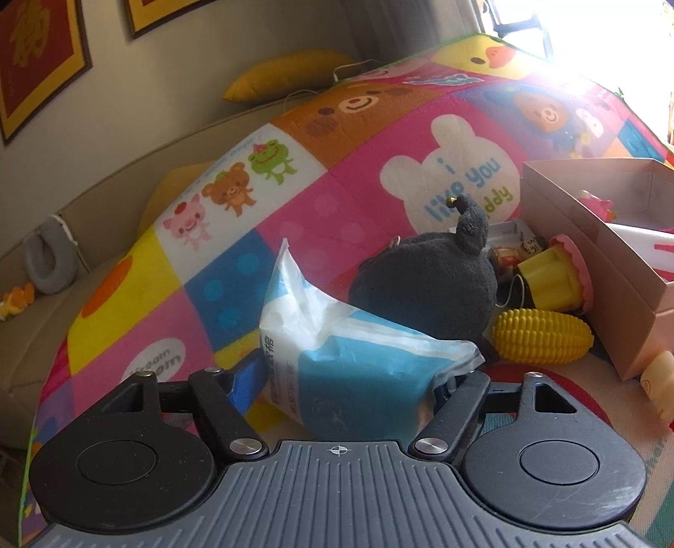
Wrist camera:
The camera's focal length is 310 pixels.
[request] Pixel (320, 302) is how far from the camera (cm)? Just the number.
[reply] 14.7
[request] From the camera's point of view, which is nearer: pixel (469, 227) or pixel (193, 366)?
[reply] pixel (469, 227)
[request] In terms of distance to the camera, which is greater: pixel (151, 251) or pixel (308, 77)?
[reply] pixel (308, 77)
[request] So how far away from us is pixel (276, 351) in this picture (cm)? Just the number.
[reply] 12.7
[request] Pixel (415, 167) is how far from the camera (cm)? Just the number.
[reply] 30.4
